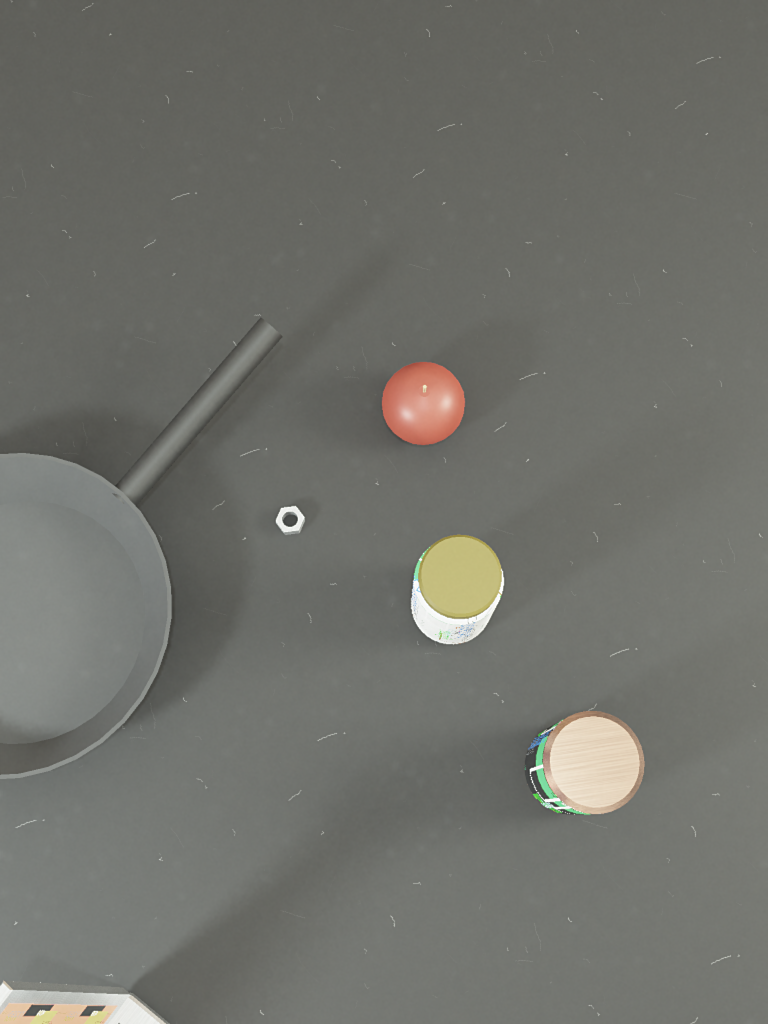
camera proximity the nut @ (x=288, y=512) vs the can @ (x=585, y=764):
can
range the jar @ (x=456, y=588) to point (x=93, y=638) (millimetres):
295
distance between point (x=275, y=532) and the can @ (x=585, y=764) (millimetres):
306
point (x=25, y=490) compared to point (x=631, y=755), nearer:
point (x=631, y=755)
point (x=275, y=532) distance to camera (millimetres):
985
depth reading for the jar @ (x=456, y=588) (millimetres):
848
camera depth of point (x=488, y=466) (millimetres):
997
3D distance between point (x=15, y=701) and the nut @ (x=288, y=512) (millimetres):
248
